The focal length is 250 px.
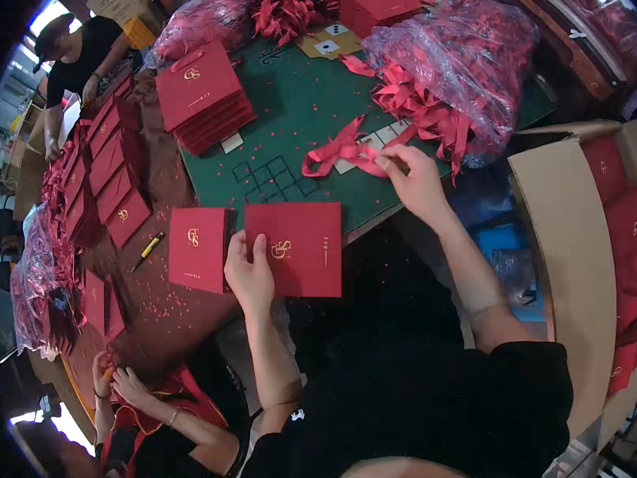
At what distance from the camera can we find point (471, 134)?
0.330m

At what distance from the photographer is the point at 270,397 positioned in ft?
1.071

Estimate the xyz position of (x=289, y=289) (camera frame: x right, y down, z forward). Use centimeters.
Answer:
(-4.4, 7.7, 36.8)

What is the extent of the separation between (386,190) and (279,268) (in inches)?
8.10

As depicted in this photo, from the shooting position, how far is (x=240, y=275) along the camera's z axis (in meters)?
0.312

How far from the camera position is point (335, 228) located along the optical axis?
35.8 centimetres

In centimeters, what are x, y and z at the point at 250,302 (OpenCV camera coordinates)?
(-9.3, 8.5, 31.6)

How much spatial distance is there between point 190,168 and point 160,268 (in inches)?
8.10

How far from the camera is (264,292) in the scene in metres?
0.317

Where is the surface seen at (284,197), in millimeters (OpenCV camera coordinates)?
(-54, -66, 384)

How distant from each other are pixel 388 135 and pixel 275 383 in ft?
1.458

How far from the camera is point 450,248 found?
0.316 metres

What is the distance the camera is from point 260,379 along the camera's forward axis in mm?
339

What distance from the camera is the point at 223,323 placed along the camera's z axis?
410 mm

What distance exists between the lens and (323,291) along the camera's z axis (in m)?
0.358
